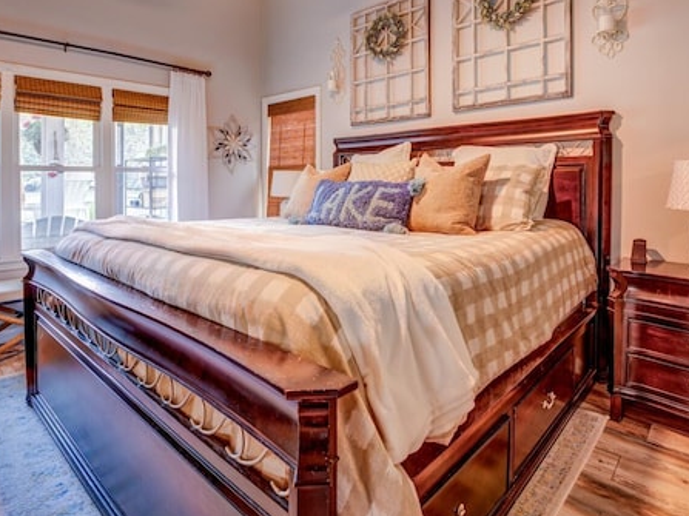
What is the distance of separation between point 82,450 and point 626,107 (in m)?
3.16

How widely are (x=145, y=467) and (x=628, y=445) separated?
6.54 ft

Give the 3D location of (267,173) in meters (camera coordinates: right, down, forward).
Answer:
(-0.81, -0.92, 4.92)

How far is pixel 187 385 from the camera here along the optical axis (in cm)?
116

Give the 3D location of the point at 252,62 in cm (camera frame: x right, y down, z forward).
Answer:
(-96, -206, 478)

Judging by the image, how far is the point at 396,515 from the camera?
3.11 feet

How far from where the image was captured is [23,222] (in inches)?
144

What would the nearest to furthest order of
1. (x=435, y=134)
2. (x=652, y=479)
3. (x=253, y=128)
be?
(x=652, y=479) → (x=435, y=134) → (x=253, y=128)

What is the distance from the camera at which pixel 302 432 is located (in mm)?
848

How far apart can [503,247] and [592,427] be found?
3.81ft

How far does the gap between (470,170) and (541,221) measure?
600mm

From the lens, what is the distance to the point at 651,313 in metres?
2.12

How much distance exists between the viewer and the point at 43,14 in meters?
3.51

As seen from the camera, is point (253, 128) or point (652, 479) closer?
point (652, 479)

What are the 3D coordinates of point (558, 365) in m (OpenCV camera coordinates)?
(0.97, 0.48, 2.02)

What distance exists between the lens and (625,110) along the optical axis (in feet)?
8.17

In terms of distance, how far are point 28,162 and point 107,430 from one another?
2822 millimetres

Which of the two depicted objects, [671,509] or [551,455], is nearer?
[671,509]

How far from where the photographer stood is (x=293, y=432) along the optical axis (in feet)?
2.85

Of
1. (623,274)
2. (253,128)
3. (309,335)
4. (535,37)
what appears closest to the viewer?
(309,335)

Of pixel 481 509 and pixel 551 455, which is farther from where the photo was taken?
pixel 551 455

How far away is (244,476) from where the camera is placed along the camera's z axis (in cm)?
105

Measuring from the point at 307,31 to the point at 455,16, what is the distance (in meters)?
1.69
